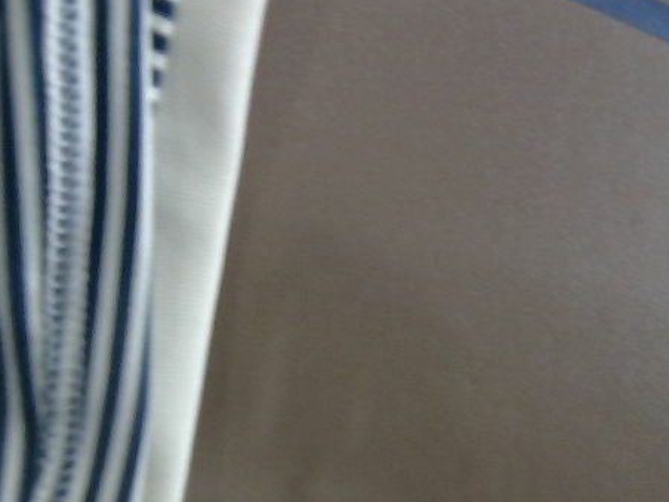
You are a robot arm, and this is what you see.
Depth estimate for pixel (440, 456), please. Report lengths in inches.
7.4
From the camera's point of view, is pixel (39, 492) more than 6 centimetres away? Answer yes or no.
Yes
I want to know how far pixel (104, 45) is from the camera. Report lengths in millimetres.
147
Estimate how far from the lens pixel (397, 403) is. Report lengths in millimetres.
183
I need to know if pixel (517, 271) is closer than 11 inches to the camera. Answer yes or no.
Yes
